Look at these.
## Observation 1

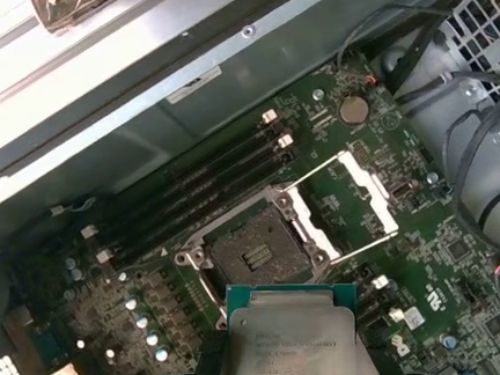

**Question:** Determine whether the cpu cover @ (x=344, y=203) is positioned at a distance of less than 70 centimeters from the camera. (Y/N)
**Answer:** Y.

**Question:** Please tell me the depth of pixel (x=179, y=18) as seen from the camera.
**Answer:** 36.2 centimeters.

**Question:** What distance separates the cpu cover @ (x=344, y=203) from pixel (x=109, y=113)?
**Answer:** 19.2 centimeters.

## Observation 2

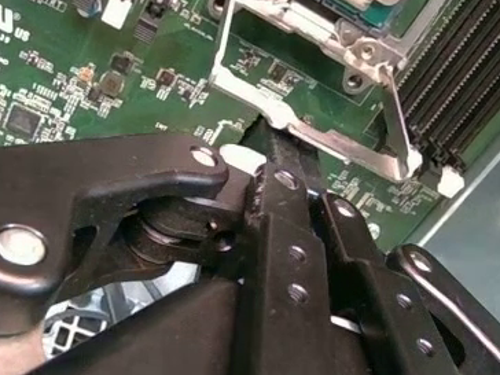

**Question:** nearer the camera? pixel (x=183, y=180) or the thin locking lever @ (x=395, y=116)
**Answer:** Pixel (x=183, y=180).

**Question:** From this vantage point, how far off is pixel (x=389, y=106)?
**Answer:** 19.8 centimeters.

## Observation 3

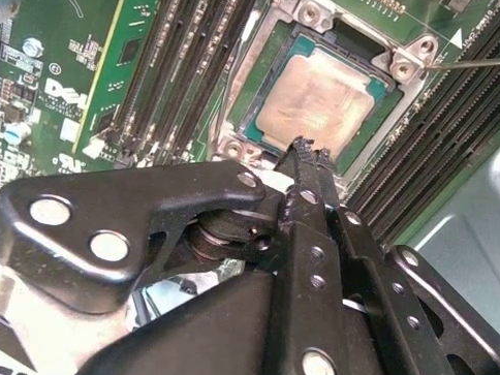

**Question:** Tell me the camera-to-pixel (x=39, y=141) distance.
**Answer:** 21.1 centimeters.

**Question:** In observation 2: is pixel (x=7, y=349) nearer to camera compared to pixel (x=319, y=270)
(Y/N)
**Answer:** Y.

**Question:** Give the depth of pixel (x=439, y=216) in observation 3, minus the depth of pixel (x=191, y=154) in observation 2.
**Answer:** 9.9 centimeters.

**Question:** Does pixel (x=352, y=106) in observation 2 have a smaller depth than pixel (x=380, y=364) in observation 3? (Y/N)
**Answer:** N.

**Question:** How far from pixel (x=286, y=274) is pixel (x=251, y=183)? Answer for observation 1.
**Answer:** 6.8 centimeters.

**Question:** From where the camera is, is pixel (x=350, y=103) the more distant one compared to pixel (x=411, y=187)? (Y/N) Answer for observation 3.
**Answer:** N.

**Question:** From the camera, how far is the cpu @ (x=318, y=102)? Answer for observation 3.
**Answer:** 17.9 centimeters.

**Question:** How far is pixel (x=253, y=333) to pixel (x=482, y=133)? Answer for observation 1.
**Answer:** 18.5 centimeters.

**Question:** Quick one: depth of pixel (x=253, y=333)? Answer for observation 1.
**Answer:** 15.7 centimeters.

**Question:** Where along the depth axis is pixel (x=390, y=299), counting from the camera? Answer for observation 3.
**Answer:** 8.6 centimeters.

